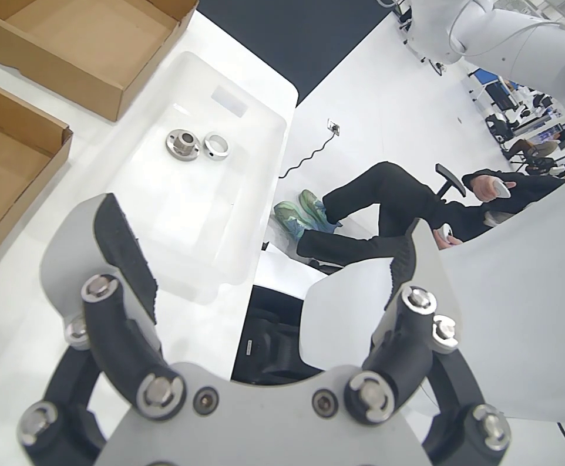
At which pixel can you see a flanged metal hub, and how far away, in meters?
(182,144), 0.413 meters

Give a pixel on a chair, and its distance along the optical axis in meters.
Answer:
(451,180), 1.445 meters

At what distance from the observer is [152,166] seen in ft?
1.293

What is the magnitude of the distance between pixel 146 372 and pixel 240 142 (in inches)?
19.24

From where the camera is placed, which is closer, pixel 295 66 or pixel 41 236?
pixel 41 236

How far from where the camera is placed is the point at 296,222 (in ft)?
4.576

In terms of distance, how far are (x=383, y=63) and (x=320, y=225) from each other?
10.324ft

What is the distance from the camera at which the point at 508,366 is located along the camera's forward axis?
0.301 m

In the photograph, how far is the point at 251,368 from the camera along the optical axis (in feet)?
2.785

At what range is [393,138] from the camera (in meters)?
2.804

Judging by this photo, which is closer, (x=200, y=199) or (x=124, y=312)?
(x=124, y=312)

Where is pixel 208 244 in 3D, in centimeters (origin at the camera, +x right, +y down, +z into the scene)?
(-10.9, 1.7, 41.2)

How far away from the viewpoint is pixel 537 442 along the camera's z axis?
2.064 m

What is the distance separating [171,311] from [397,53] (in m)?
5.012

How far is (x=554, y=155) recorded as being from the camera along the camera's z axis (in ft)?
15.541

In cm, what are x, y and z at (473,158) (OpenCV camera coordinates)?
(291.7, -114.0, 428.4)

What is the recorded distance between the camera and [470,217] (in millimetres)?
1186

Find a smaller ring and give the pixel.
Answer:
[216, 142]

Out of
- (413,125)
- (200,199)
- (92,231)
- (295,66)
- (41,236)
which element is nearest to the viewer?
(92,231)

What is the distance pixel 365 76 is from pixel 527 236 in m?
3.234
